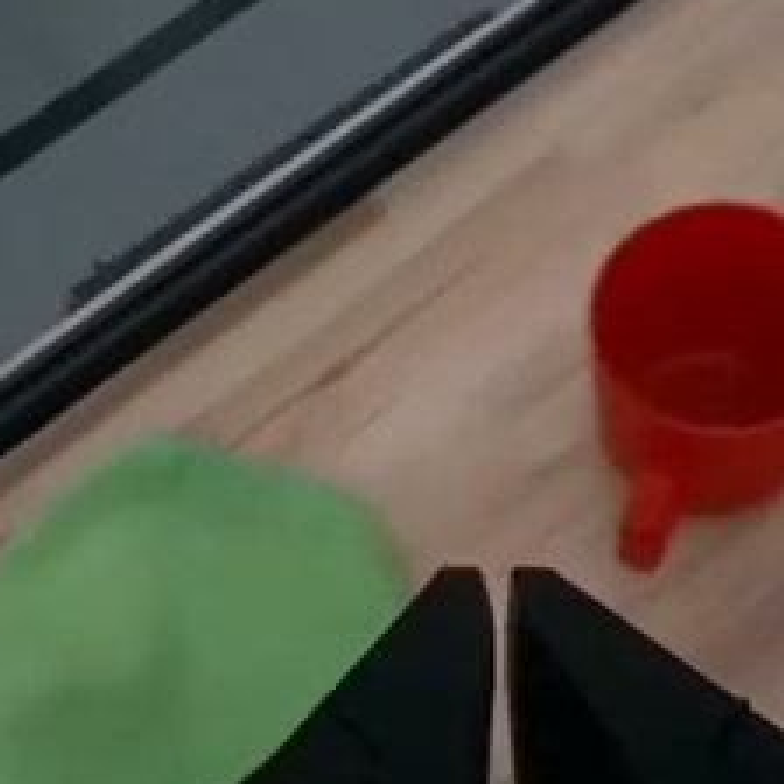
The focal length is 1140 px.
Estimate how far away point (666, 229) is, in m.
0.380
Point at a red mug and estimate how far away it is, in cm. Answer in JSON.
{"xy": [722, 351], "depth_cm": 44.2}
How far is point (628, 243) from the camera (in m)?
0.374
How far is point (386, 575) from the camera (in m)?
0.427
